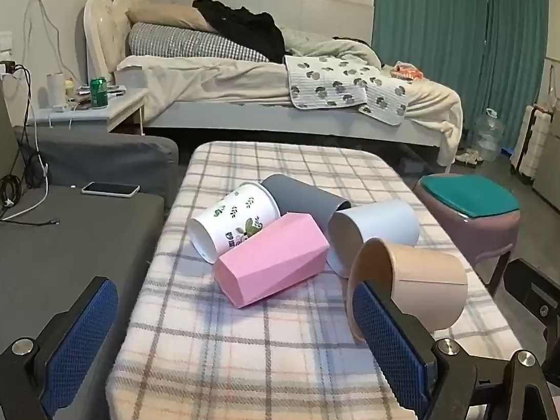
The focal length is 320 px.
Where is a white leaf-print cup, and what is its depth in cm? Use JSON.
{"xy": [233, 218], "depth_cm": 31.9}
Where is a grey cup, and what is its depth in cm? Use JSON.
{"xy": [305, 195], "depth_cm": 33.9}
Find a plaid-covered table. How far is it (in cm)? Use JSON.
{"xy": [246, 357], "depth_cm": 23.1}
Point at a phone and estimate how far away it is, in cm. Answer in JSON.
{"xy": [110, 188], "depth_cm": 86.7}
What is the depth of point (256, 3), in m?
2.58
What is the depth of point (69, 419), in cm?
31.8
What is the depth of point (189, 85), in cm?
150.5
